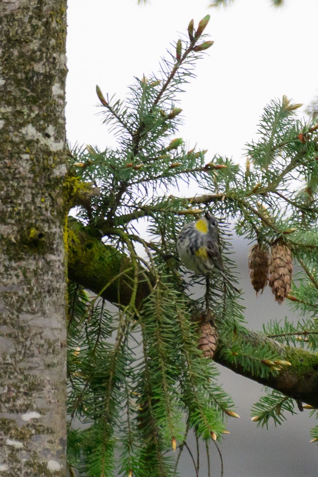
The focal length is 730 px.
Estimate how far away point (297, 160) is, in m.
0.944
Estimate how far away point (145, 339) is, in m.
0.805
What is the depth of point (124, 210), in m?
0.935
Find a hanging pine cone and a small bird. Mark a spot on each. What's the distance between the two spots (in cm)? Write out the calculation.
Hanging pine cone: pixel (280, 272), depth ≈ 87.7 cm
Small bird: pixel (202, 247), depth ≈ 88.2 cm
Offset in the image plane ≈ 9.7 cm
Depth offset = 88.2 - 87.7 = 0.5 cm
Total distance = sqrt(offset in the image plane^2 + depth offset^2) = sqrt(9.7^2 + 0.5^2) = 9.7 cm
